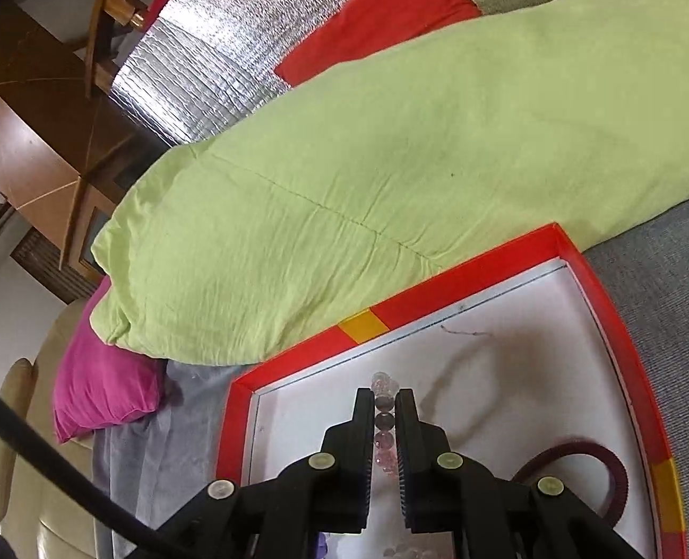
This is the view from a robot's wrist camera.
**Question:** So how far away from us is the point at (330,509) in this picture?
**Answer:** 6 cm

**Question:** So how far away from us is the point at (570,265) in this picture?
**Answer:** 13 cm

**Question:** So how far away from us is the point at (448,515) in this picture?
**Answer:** 6 cm

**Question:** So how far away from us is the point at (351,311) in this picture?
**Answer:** 22 cm

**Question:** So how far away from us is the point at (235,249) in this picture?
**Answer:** 22 cm

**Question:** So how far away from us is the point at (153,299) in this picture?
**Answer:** 27 cm

